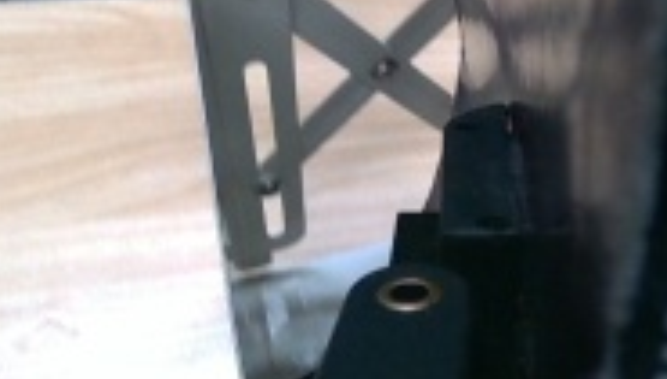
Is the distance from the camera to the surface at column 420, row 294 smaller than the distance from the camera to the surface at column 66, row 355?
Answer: yes
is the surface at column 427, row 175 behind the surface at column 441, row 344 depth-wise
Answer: yes
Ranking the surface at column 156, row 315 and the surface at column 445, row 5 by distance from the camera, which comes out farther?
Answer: The surface at column 156, row 315 is the more distant one.
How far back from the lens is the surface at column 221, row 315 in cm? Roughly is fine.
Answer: Close to 31 centimeters.
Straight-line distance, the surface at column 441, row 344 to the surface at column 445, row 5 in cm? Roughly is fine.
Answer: About 17 centimeters.
